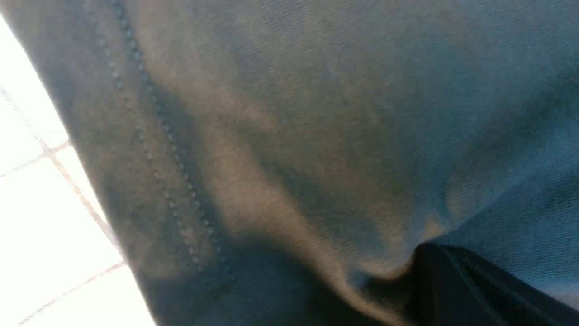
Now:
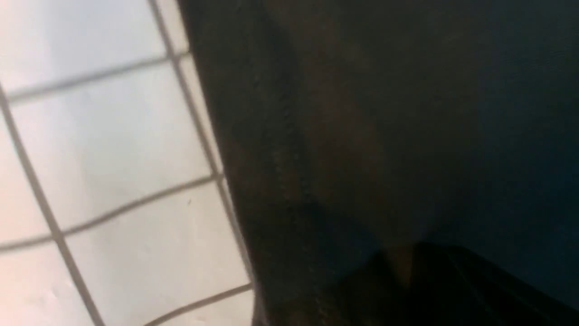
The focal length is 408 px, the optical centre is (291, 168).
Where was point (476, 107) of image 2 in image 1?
[385, 161]
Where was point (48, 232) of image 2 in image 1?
out of view
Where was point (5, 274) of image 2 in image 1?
out of view
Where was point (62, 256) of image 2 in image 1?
out of view
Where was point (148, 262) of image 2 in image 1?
out of view
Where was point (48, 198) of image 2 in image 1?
out of view
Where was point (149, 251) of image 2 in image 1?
out of view
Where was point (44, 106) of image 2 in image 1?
out of view
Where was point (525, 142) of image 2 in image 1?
[449, 190]
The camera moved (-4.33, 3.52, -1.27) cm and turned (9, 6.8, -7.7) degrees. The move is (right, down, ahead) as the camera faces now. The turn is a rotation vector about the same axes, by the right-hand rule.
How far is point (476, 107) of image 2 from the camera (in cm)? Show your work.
Match in image 1: (385, 161)
Lens distortion: small
Corrected for the turn = (385, 161) rotated by (-9, -6.8, 7.7) degrees = (332, 234)
Parallax in x = 332 - 476 = -144 px
Pixels from centre = 332 - 291 = 41 px
Depth = (focal length · move right - pixels from centre · move ahead) / parallax = (408 · (-4.33) - 41 · (-1.27)) / (-144) = (-1766.64 - (-52.07)) / (-144) = -1714.57 / (-144) = 11.9 cm
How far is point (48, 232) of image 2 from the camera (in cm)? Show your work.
Match in image 1: out of view, so can't triangulate
Estimated depth ≈ 11.9 cm
